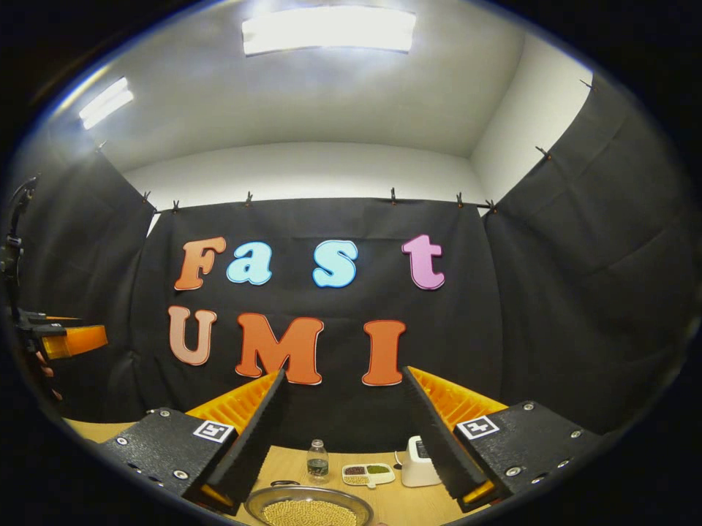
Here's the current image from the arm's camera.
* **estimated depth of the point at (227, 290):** 0.806 meters
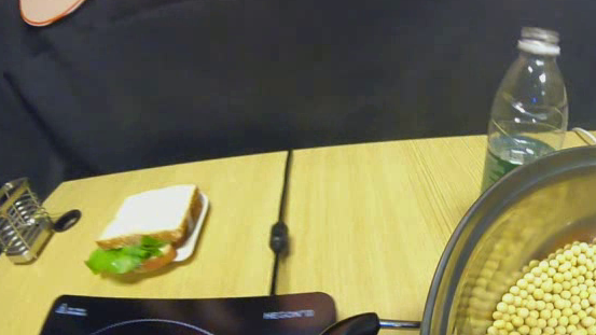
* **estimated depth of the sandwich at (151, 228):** 0.346 meters
